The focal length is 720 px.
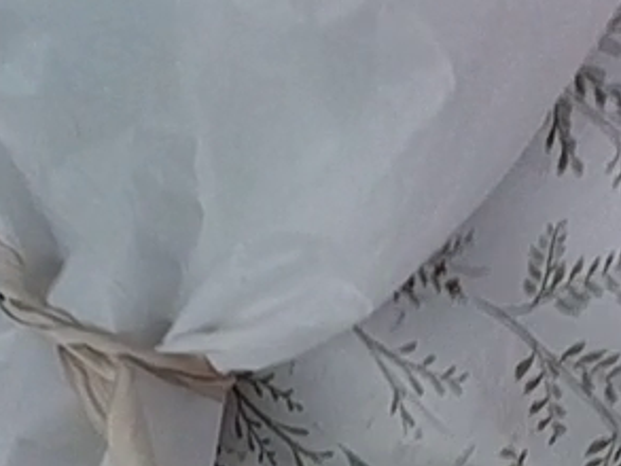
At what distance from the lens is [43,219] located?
0.593ft

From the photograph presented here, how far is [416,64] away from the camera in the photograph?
0.141 meters

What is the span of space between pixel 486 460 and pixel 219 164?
10.9 centimetres

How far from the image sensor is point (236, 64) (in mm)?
152

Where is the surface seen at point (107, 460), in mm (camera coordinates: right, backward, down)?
(-46, -159, 54)

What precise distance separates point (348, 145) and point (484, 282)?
0.079m

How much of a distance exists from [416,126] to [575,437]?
0.345ft

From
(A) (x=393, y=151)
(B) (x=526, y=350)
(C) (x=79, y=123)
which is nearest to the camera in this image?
(A) (x=393, y=151)

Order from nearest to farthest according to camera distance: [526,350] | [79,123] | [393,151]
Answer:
[393,151], [79,123], [526,350]

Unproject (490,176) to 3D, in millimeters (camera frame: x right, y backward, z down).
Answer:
(40, -157, -12)

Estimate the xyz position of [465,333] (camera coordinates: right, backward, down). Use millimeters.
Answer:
(44, -203, 29)

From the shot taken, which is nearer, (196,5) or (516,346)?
(196,5)

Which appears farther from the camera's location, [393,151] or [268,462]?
[268,462]

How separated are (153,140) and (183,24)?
0.030m

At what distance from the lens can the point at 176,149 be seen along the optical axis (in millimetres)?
167

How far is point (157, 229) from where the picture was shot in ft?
0.567

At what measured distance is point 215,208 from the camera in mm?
167

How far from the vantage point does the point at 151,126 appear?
16.7cm

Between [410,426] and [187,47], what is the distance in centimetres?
11.9

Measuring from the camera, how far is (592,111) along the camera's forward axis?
0.216 metres

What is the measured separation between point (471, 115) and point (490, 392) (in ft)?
0.289

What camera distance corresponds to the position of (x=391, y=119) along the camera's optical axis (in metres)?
0.144

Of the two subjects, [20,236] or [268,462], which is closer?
[20,236]
